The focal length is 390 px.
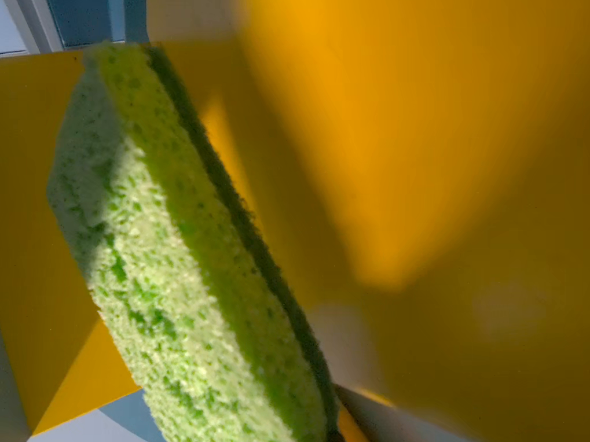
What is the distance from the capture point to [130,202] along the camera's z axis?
0.314 ft

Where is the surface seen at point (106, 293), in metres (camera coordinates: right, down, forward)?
(-0.057, 0.021, 0.119)

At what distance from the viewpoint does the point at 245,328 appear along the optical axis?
3.48 inches

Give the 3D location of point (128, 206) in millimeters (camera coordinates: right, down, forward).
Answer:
(-40, -3, 97)

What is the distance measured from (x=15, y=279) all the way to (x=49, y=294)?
18mm

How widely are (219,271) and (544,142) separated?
0.217ft

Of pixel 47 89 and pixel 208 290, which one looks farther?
pixel 47 89

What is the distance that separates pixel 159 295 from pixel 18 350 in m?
0.168

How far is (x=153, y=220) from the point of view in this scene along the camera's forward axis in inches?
3.61

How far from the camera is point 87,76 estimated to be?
3.62 inches

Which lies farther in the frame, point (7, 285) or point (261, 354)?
point (7, 285)

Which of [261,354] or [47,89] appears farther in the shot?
[47,89]

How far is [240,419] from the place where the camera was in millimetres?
96

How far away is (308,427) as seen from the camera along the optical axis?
0.087 m

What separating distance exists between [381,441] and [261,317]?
3.07 inches

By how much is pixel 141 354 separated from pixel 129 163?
5.9 cm

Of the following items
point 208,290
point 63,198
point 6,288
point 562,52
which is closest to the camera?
point 562,52

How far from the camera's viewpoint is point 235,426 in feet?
0.324

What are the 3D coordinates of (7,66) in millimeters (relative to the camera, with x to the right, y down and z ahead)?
(-172, -86, 243)

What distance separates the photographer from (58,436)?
0.479 m

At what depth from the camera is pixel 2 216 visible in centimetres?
22.3

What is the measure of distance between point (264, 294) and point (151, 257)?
0.096 ft

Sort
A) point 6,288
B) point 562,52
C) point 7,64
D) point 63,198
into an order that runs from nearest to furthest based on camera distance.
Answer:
1. point 562,52
2. point 63,198
3. point 6,288
4. point 7,64
